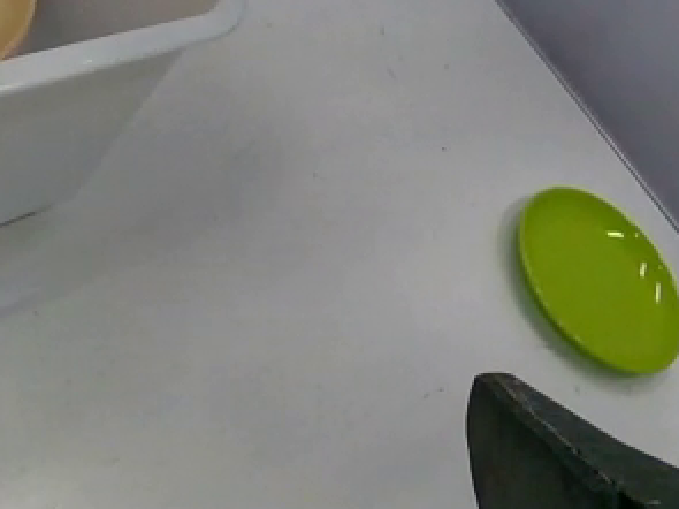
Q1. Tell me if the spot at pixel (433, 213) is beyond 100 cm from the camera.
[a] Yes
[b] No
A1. [b] No

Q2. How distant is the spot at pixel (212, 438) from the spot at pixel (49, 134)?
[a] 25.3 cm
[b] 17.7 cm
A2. [b] 17.7 cm

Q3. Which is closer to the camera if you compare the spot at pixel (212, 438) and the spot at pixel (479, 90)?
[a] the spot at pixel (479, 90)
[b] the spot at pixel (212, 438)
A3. [b] the spot at pixel (212, 438)

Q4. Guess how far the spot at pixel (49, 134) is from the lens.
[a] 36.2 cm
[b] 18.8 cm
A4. [a] 36.2 cm

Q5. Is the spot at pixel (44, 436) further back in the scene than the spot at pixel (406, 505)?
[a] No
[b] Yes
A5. [a] No

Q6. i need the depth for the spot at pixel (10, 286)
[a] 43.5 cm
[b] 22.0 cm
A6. [a] 43.5 cm

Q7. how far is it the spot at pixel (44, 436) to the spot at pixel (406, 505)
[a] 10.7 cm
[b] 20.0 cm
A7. [b] 20.0 cm

